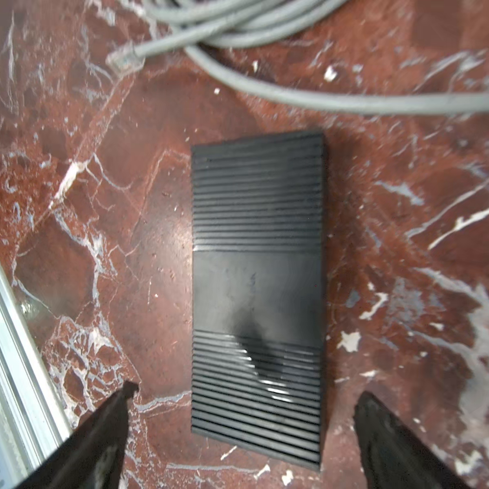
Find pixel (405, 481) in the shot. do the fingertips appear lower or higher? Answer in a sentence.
The fingertips are higher in the shot.
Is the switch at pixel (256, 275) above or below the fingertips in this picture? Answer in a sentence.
The switch at pixel (256, 275) appears above the fingertips in the picture.
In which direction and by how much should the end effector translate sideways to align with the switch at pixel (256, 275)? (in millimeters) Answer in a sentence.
My estimate is 10 millimetres to the right.
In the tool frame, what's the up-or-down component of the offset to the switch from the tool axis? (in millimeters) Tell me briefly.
Looks like 18 millimetres up.
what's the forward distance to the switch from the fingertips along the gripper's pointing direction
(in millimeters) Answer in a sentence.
I'd say 48 millimetres.
